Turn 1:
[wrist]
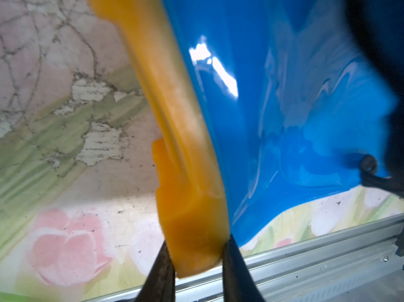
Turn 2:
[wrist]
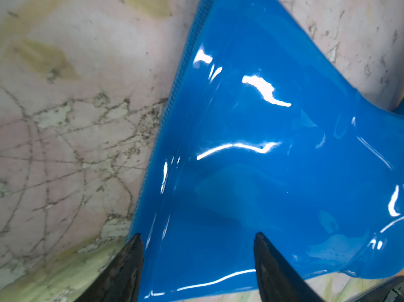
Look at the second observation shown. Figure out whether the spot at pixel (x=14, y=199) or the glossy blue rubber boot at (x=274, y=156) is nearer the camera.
The nearer one is the spot at pixel (x=14, y=199).
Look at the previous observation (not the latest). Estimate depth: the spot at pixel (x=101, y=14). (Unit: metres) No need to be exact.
That's 0.08 m.
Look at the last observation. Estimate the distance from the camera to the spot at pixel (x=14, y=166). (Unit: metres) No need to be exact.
About 0.07 m.
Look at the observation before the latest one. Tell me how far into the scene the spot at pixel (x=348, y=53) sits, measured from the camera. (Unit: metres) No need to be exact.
0.12 m or so.
